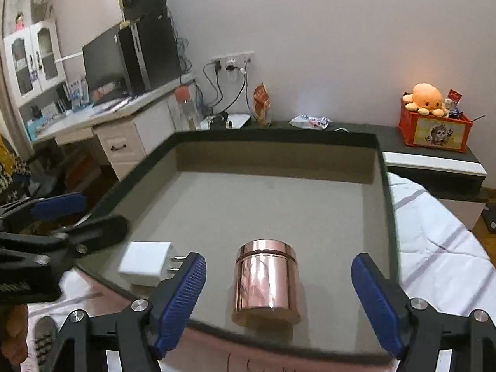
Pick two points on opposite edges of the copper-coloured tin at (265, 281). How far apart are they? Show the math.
Physical size ~ 4.2 cm
Edges: (234, 282), (297, 281)
Size in pixels = sqrt((297 - 234)**2 + (282 - 281)**2) = 63 px
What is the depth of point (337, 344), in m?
0.139
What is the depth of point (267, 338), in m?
0.148
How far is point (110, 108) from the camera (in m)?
0.862
